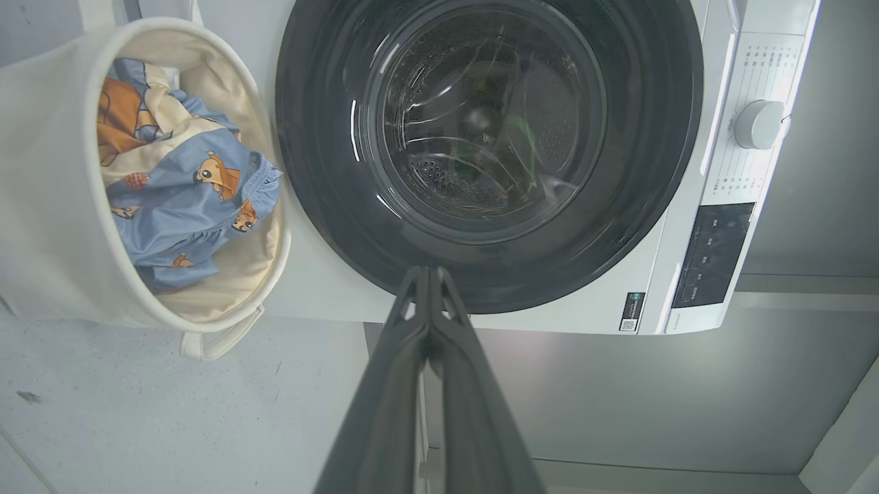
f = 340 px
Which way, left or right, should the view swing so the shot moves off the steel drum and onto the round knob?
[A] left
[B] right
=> B
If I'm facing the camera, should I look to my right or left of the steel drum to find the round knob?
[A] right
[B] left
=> B
